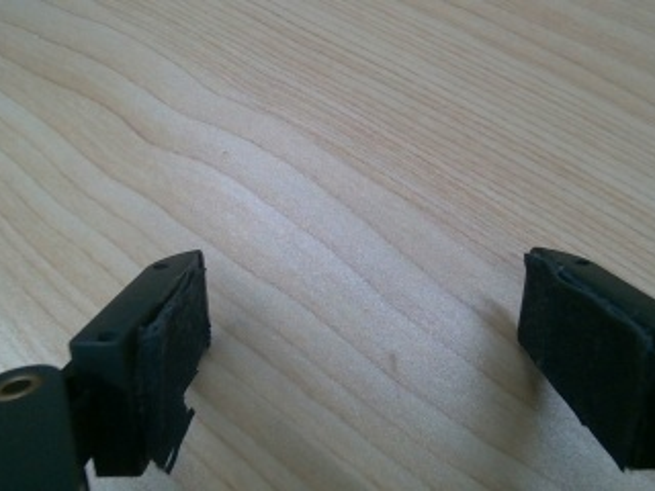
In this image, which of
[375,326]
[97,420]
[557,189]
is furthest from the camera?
[557,189]

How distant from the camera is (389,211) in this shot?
0.12 meters

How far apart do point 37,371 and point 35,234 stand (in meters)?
0.07

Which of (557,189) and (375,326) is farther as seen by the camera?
(557,189)

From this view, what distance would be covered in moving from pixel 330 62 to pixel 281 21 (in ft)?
0.10

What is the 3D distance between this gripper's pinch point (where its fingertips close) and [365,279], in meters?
0.003

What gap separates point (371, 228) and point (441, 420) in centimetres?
5.1

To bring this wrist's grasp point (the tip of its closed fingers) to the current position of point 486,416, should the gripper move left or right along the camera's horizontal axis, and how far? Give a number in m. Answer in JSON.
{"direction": "right", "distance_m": 0.026}

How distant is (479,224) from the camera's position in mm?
122

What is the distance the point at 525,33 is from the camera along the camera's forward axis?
0.538ft

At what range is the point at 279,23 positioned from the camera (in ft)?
0.54

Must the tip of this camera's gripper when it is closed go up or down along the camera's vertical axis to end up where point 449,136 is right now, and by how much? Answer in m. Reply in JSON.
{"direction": "up", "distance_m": 0.040}

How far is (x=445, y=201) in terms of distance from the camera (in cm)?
12.5

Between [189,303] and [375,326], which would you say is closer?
[189,303]

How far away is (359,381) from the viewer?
0.10 metres

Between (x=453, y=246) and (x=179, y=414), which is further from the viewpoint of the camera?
(x=453, y=246)

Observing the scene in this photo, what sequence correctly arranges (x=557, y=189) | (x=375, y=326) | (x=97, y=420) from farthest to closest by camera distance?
(x=557, y=189) > (x=375, y=326) > (x=97, y=420)

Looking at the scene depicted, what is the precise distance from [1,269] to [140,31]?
0.10 m

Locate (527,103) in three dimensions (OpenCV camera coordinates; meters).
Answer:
(0.066, -0.047, 0.146)

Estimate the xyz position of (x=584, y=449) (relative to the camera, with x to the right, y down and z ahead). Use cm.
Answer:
(5.5, 4.4, 9.5)

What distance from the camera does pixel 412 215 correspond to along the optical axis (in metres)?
0.12

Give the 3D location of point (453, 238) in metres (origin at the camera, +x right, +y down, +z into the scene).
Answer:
(0.034, -0.002, 0.120)

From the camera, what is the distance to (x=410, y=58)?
15.6 cm

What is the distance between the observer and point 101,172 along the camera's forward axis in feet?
0.42

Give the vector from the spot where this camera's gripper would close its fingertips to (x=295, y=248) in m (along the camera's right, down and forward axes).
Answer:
(-0.017, -0.006, 0.005)
